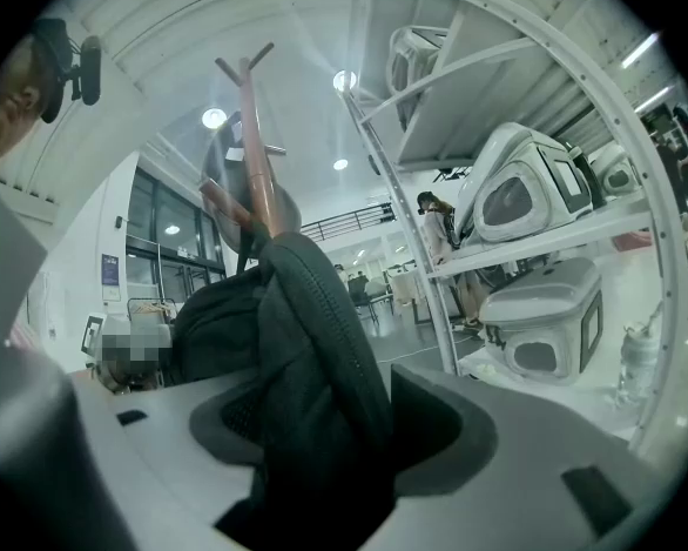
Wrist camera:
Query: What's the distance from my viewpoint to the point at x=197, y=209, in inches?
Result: 170.0 inches or so.
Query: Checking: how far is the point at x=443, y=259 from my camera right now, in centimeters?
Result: Estimated at 55.7 centimeters.
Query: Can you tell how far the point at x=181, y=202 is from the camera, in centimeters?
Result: The point at x=181, y=202 sits about 361.9 centimeters away.
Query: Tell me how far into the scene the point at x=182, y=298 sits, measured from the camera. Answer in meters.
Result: About 3.112 meters.
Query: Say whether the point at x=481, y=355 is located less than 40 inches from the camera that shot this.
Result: Yes.
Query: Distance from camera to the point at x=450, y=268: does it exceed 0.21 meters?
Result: Yes.
